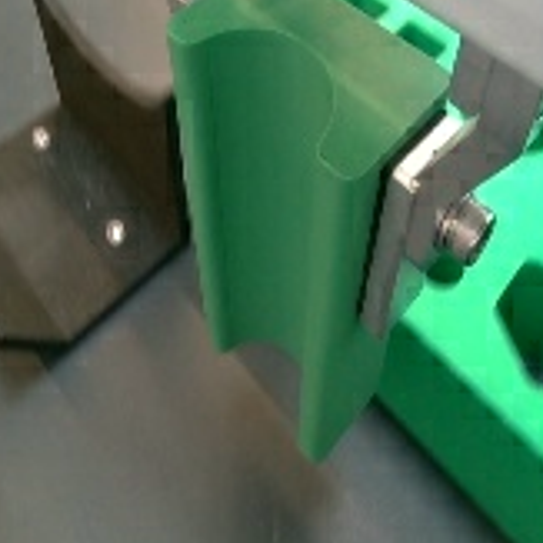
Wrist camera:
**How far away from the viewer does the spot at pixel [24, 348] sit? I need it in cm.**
22.7 cm

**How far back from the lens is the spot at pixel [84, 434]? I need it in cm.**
23.0 cm

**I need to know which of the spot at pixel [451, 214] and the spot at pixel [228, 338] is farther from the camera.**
the spot at pixel [228, 338]

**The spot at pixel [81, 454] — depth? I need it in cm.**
22.5 cm

